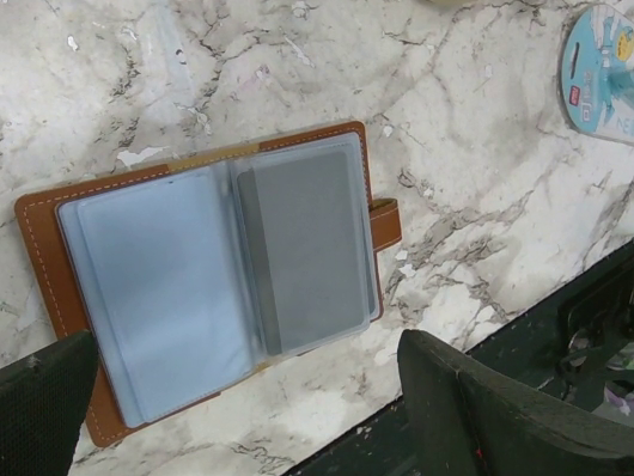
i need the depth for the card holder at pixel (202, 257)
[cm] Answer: 21.1
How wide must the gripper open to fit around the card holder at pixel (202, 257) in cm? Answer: 9.7
